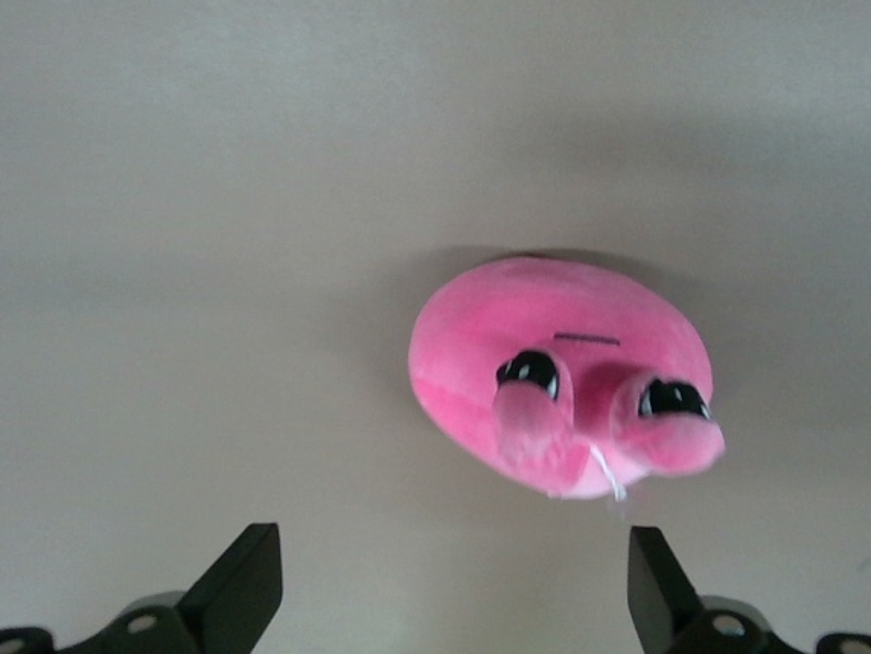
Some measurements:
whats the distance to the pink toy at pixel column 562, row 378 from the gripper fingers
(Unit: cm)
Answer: 13.4 cm
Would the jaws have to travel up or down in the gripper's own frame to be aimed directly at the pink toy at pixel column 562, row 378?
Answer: up
